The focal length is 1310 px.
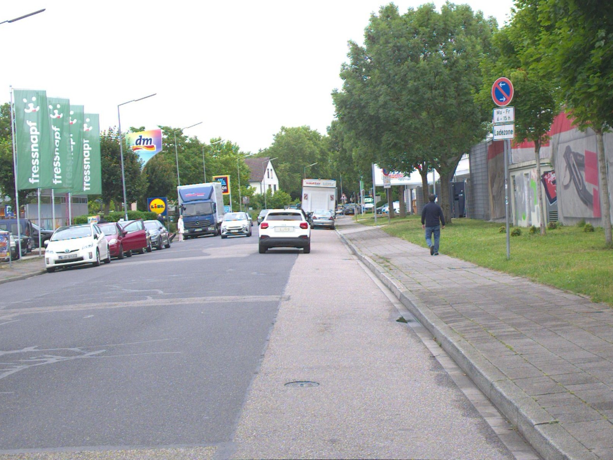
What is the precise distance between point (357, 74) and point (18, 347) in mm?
47095

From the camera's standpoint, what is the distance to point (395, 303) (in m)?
20.8

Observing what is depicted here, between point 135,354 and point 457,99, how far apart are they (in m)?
48.4

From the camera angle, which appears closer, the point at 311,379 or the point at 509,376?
the point at 509,376

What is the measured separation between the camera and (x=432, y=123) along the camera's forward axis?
189ft

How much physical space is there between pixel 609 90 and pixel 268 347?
18.6 ft

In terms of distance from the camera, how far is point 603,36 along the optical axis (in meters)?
18.7

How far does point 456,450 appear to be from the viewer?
8.37 metres

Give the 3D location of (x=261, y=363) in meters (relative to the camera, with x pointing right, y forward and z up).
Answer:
(-0.43, 12.71, -1.28)

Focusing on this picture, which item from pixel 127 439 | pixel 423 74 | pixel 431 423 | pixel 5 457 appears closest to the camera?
pixel 5 457

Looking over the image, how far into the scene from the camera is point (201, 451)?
8202mm

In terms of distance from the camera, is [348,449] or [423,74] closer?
[348,449]

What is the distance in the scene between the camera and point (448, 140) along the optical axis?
58006 millimetres

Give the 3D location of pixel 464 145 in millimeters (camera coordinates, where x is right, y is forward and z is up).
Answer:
(8439, 70170, 4510)

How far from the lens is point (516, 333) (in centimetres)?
1388

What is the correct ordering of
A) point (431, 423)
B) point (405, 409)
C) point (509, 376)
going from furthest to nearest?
point (509, 376) > point (405, 409) > point (431, 423)

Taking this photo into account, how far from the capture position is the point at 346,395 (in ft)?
34.6

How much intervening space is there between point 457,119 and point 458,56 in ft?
9.00

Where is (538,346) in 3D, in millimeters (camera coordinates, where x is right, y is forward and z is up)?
(2219, 12538, -1104)

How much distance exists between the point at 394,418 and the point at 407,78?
49.3 metres

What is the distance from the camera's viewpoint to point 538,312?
52.4 ft

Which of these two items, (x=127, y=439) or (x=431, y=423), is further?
(x=431, y=423)

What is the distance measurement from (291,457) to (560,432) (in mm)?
1669
